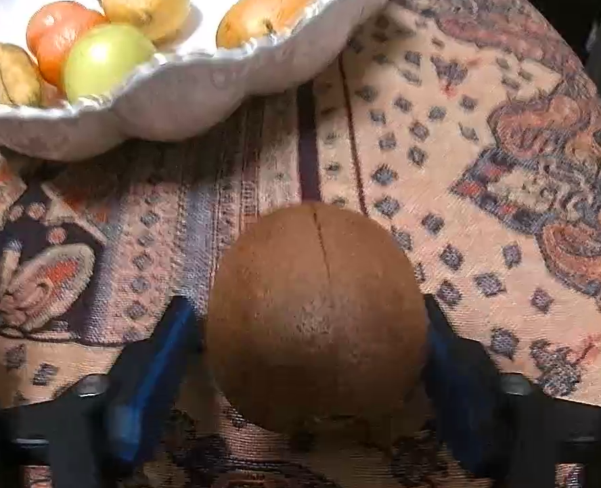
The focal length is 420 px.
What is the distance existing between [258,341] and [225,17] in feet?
0.49

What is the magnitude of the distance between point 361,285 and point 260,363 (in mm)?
28

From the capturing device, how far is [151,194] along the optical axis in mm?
168

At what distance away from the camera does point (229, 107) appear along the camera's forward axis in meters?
0.14

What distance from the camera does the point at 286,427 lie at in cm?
9.4

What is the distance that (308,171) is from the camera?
166 mm

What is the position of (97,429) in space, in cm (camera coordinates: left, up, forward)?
(3.9, -3.8, 7.0)

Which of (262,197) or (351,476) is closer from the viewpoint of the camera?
(351,476)

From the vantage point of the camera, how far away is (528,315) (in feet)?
0.41

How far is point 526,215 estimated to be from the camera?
145mm

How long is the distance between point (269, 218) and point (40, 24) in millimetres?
216

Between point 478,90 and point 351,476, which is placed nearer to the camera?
point 351,476

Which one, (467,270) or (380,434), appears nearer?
(380,434)

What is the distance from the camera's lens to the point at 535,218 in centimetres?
14.4

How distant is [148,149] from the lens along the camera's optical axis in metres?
0.18

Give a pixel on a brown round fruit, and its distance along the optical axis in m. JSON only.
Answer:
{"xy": [317, 321], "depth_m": 0.086}

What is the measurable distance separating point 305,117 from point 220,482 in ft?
0.50

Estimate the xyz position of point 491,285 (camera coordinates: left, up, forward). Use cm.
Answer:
(-6.6, -1.6, 13.3)
